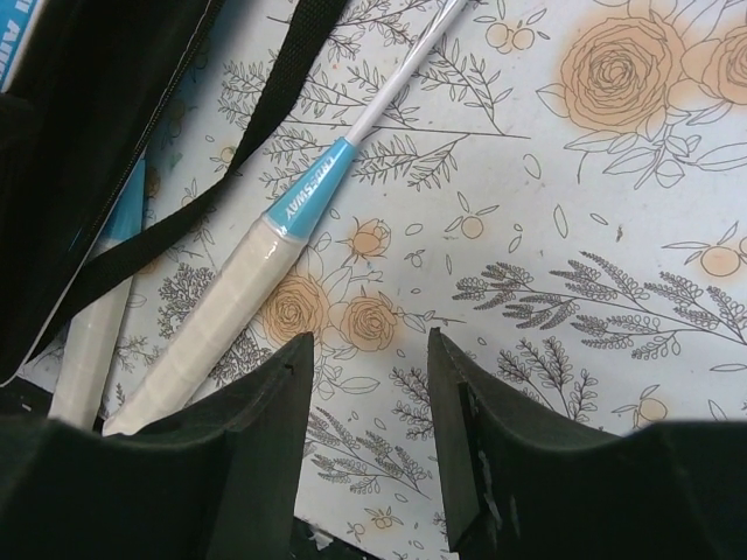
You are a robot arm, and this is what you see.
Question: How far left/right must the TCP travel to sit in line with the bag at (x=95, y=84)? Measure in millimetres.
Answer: Left by 118 millimetres

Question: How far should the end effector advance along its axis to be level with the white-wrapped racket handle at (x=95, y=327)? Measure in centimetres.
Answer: ~6.7 centimetres

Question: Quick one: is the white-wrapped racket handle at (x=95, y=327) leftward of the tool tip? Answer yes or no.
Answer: Yes

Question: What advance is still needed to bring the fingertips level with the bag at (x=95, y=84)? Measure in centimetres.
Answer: ~10.8 centimetres

